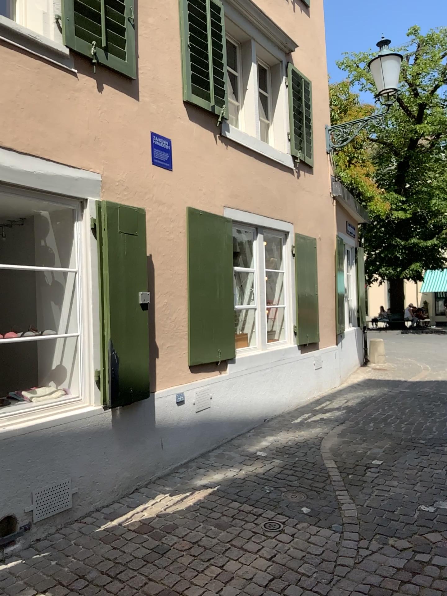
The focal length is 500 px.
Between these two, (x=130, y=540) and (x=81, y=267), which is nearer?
(x=130, y=540)

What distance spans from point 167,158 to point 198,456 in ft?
8.88

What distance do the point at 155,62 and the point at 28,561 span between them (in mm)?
3913

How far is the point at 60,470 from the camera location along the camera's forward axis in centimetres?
333

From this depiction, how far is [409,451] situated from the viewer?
14.8 ft

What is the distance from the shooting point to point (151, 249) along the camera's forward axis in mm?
4199

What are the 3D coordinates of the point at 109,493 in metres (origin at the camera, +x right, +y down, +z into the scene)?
(-0.85, 1.46, 3.69)

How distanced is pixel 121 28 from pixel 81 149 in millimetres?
1116

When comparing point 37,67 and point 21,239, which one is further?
point 21,239

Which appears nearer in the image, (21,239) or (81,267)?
(81,267)

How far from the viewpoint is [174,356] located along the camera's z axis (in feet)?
14.6

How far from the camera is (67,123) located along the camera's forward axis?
3508 mm

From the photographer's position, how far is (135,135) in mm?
4090

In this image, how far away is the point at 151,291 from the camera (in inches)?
164

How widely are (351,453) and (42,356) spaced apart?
2.82 m

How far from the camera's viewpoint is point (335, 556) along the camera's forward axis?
9.48 ft

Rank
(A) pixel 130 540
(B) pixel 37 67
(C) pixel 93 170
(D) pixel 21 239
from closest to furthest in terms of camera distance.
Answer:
(A) pixel 130 540, (B) pixel 37 67, (C) pixel 93 170, (D) pixel 21 239

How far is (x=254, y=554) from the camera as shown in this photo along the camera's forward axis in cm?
293

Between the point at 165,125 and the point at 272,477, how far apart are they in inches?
124

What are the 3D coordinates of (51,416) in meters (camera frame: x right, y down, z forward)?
(-1.15, 0.80, 3.31)

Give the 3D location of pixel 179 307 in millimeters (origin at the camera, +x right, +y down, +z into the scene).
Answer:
(-408, 100, 4512)

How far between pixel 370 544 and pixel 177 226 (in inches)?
115

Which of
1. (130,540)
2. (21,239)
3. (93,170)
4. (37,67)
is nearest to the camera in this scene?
(130,540)
